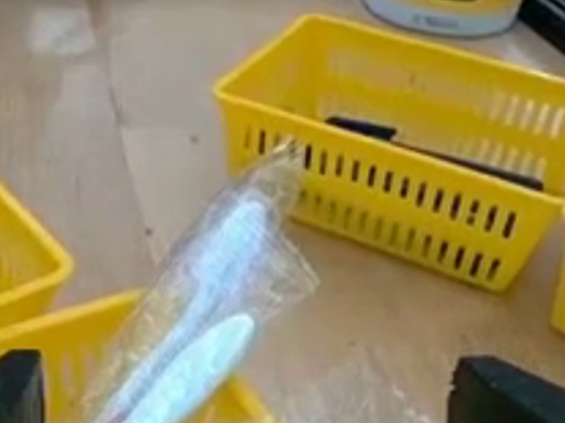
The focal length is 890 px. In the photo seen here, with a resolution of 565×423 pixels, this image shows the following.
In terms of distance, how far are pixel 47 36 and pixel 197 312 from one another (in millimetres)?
353

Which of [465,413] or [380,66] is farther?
[380,66]

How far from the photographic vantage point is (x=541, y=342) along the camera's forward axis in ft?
1.19

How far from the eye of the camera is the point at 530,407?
0.09 meters

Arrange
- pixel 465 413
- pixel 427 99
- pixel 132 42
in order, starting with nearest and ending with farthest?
pixel 465 413
pixel 427 99
pixel 132 42

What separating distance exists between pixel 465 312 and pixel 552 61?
274 millimetres

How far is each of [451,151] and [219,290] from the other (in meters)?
0.25

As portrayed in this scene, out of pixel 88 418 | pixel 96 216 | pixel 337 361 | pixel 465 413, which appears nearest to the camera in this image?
pixel 465 413

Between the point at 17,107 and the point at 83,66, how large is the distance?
0.06m

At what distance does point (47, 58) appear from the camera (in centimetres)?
51.8

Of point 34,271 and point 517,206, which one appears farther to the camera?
point 517,206

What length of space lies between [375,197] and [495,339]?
0.07m

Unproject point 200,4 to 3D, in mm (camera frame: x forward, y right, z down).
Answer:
(613, -59, -143)

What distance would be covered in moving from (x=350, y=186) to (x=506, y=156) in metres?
0.11

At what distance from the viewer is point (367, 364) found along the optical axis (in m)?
0.34

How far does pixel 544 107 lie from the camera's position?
1.448 ft

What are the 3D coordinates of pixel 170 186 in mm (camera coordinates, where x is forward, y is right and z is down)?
(422, -55, -12)

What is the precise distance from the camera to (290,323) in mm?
355

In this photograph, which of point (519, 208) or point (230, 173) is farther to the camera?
point (230, 173)

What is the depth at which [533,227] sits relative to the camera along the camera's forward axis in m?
0.36

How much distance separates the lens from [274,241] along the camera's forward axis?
25.7cm

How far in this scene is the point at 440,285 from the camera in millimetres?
387

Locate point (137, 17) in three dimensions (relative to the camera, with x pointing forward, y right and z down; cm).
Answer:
(58.3, -9.8, -12.9)
